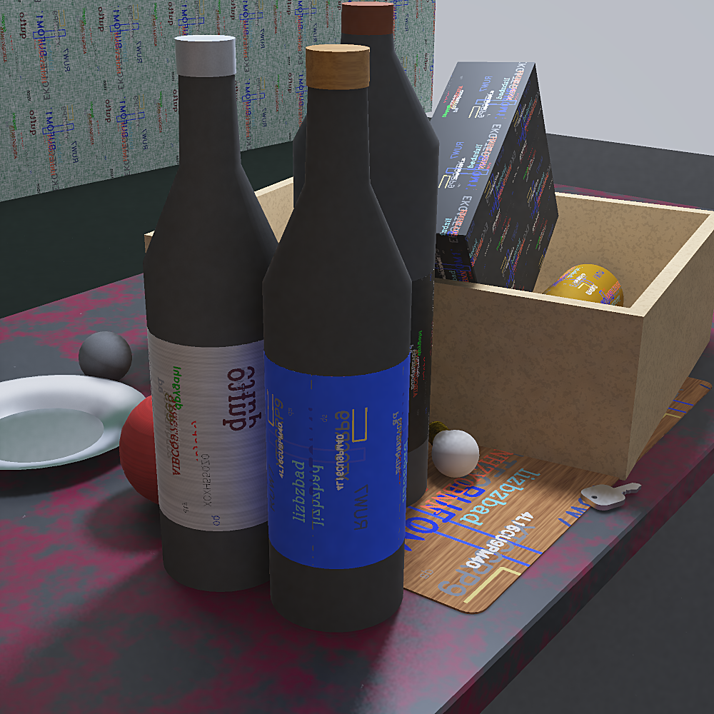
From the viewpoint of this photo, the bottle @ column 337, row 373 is 21.1 inches away.
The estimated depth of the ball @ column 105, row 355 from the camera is 34.5 inches.
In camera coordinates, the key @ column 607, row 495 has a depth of 28.6 inches.
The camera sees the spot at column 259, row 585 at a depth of 25.0 inches.
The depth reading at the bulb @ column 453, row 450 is 29.0 inches.
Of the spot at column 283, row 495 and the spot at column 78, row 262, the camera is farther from the spot at column 78, row 262.
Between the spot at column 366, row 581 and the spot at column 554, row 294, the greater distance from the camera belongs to the spot at column 554, row 294.
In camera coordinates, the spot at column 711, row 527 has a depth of 80.4 inches.
